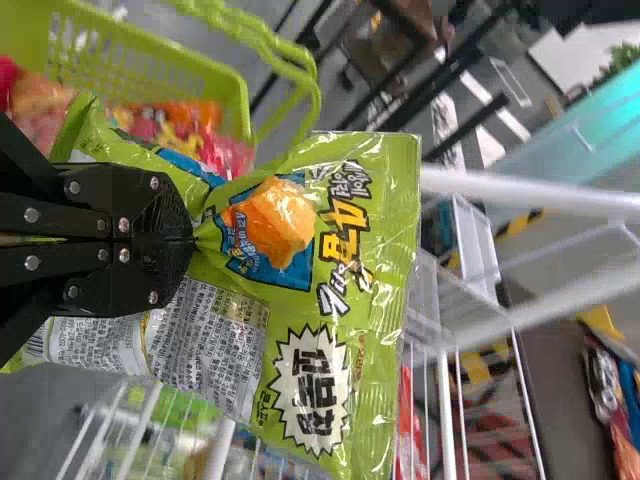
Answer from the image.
Camera distance of the spot at x=163, y=225, in meters? Answer in JSON.
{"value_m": 0.151}
Estimate how far the spot at x=163, y=225 lies from the spot at x=594, y=359 in the physical scene. Answer in meters. Answer in JSON.
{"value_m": 1.350}
Estimate the true distance between the spot at x=620, y=412 and the spot at x=570, y=171. Answer in meters. Answer in JSON.
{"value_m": 1.158}
dist the spot at x=583, y=311 to the spot at x=54, y=400, in meters? Answer in JSON.
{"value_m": 1.676}
